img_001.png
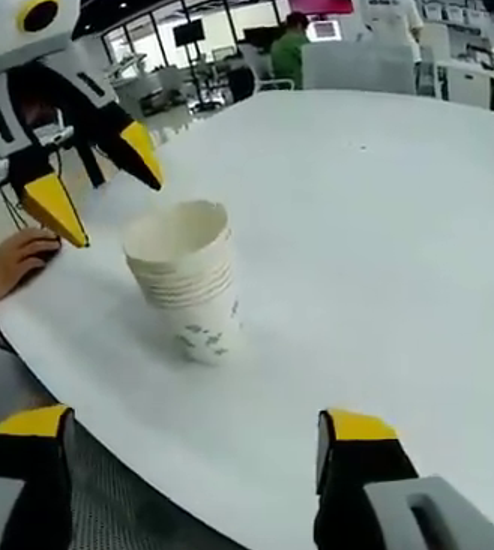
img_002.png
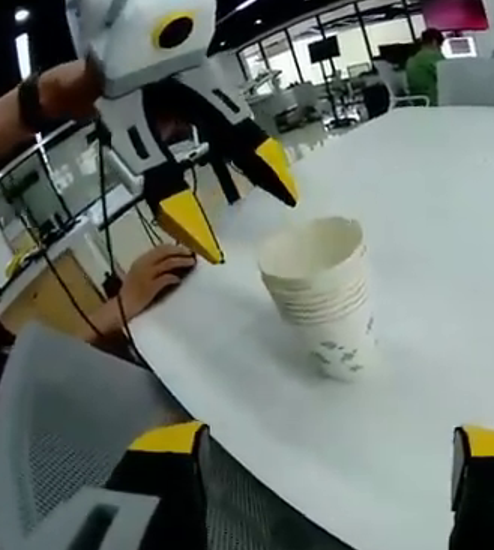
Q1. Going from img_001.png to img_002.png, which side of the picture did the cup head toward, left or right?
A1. right

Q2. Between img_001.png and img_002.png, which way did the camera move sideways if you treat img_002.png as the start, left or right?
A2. right

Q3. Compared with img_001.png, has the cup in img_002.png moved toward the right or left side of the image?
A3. right

